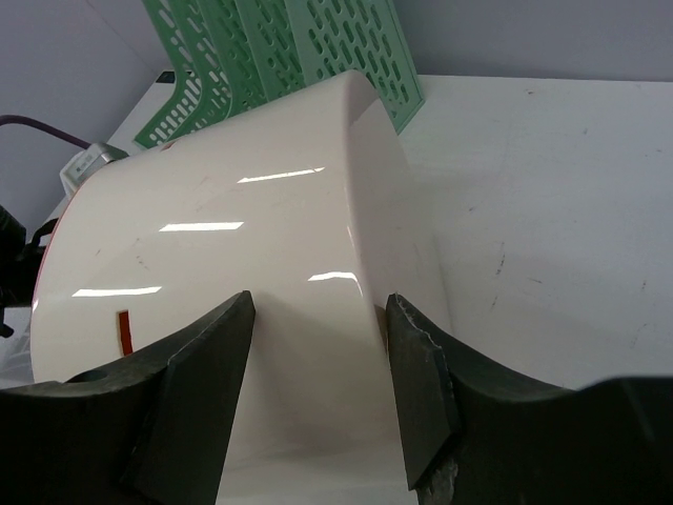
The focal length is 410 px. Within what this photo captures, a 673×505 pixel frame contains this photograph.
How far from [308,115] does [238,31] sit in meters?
0.38

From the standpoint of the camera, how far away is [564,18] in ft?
1.28

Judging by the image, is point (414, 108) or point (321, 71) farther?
point (414, 108)

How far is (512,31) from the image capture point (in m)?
0.43

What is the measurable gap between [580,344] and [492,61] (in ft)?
1.10

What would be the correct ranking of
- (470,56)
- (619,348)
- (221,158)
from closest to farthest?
(221,158) < (619,348) < (470,56)

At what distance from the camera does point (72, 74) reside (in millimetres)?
792

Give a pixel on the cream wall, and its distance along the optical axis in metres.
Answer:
[264,242], 0.151 metres

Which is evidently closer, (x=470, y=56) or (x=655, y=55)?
(x=655, y=55)

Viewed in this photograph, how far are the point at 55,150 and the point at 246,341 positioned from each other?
0.88 metres

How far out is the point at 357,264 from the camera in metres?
0.14

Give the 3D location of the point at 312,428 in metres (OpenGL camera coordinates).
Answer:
(-0.009, -0.064, -0.155)

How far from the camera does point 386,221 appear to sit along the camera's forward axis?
17.8 cm

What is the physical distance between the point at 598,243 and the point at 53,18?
37.28 inches

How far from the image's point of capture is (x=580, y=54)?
41.2 centimetres

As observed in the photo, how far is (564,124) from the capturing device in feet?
1.34

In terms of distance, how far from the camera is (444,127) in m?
0.47

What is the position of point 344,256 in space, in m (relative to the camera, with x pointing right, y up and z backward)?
(0.003, 0.001, -0.140)
